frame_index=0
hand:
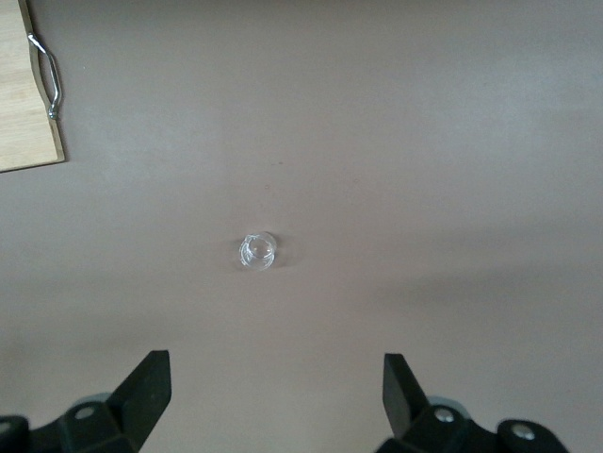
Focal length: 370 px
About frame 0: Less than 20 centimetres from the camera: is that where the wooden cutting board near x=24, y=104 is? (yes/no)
no
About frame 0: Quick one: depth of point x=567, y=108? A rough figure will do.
52 centimetres
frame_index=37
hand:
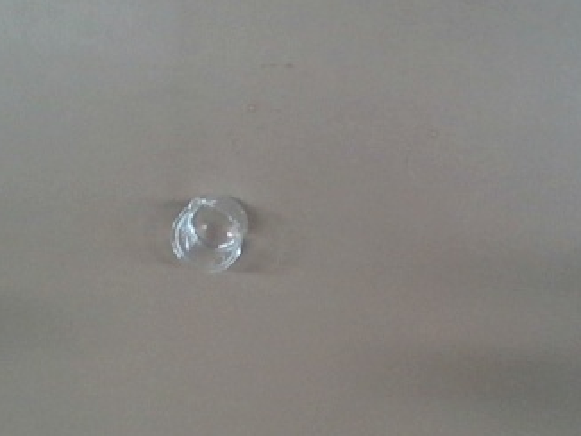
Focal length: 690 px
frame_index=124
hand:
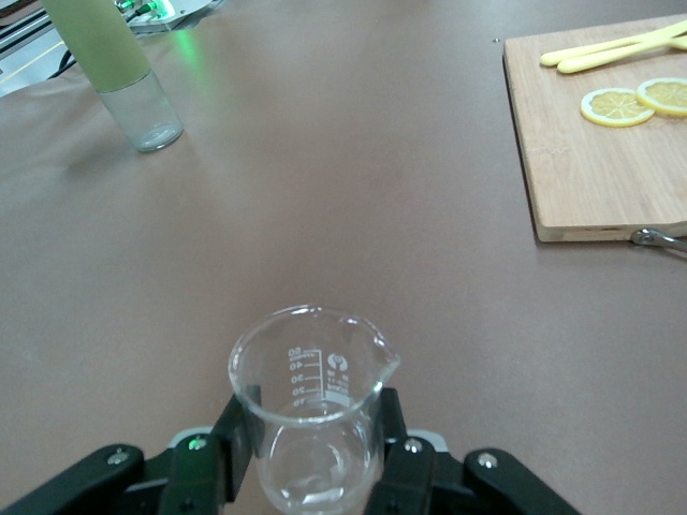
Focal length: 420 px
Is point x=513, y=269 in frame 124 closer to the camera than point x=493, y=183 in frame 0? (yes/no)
yes
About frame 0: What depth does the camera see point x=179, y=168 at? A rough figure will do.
54 centimetres
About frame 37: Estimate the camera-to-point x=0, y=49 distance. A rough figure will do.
51 centimetres
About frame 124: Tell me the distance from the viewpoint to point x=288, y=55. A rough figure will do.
65 centimetres
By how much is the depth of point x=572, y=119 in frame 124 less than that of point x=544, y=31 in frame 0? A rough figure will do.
14 centimetres
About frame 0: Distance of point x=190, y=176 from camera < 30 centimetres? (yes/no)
no
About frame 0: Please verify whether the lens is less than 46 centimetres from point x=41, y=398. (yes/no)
no
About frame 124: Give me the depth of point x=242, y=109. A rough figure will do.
56 centimetres
